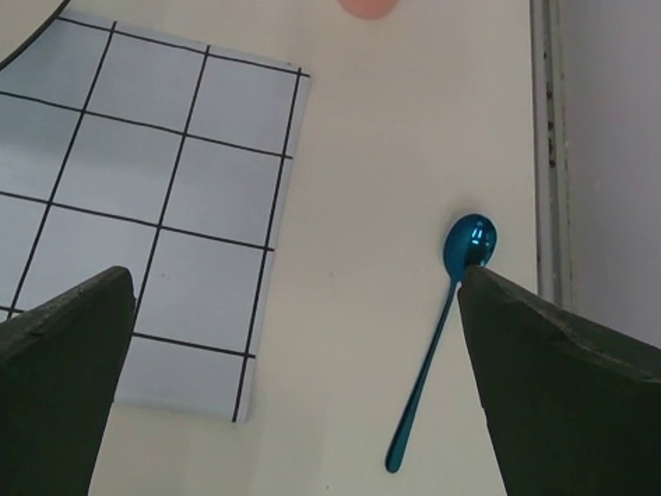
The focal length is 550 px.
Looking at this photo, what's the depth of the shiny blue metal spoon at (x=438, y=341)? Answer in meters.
0.431 m
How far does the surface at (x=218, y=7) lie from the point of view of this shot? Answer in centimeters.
48.1 cm
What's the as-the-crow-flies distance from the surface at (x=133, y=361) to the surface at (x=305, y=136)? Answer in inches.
8.9 in
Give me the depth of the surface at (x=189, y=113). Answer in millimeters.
442 mm
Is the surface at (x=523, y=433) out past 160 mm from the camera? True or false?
false
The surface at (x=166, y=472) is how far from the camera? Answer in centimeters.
36.2 cm
